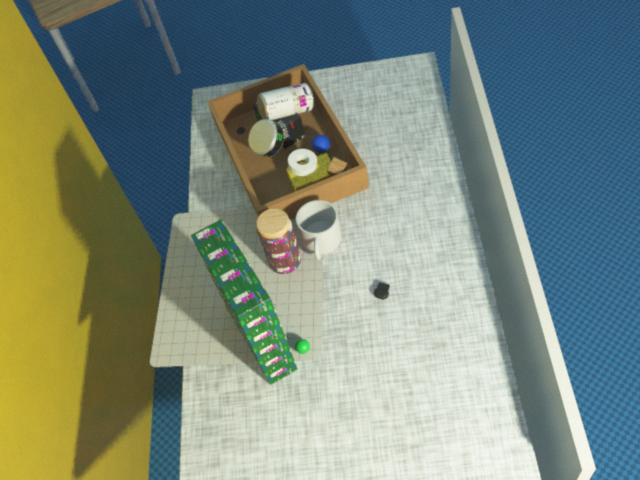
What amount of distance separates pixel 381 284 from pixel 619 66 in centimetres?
182.6

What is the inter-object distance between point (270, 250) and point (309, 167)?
25.4 centimetres

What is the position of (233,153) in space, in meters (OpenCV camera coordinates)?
(-0.200, -0.200, 1.672)

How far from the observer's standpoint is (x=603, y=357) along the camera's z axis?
2153mm

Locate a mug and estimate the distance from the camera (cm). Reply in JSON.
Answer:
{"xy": [317, 222], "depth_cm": 161.8}

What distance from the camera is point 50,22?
8.766ft

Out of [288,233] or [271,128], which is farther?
[271,128]

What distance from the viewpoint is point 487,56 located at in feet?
9.587

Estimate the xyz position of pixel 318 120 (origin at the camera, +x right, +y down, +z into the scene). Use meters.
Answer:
(-0.004, -0.297, 1.794)

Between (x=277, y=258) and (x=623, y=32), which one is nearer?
(x=277, y=258)

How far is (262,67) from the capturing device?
3062 mm

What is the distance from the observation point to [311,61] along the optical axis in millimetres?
3043

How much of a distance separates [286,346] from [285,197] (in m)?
0.378

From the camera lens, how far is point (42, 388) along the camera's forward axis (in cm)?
155.5

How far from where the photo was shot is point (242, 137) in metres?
1.796

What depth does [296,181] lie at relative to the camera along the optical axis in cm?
164.4

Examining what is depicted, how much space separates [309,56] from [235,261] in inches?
78.55

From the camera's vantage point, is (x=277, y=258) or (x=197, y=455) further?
(x=277, y=258)
